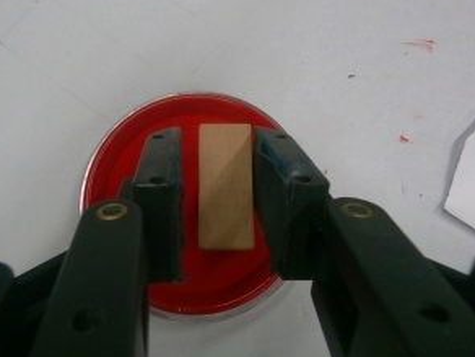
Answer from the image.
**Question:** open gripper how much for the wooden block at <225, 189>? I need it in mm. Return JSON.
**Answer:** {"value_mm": 15}

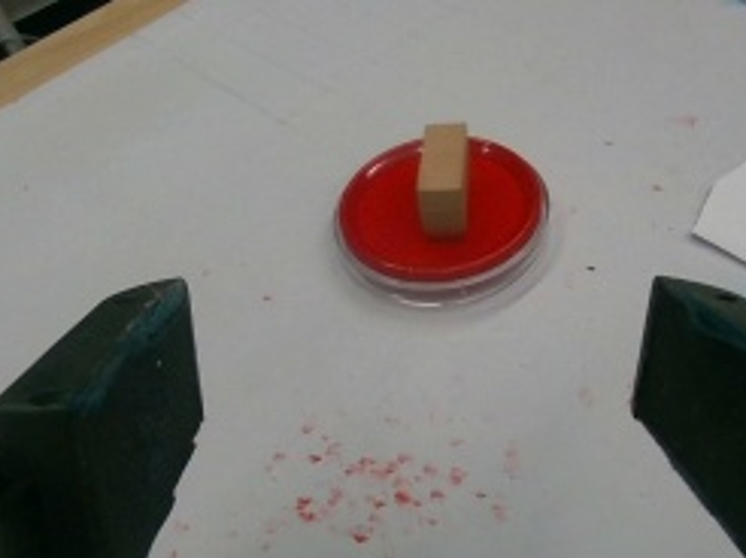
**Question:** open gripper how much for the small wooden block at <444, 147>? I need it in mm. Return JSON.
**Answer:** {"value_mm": 16}

